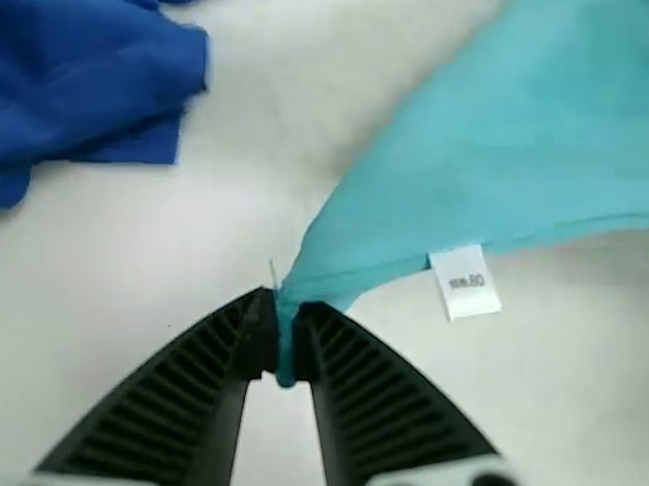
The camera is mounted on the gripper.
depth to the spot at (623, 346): 24.6 cm
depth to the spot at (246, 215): 25.9 cm
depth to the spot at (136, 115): 23.7 cm
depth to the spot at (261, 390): 26.6 cm
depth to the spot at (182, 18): 25.2 cm
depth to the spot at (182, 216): 26.2 cm
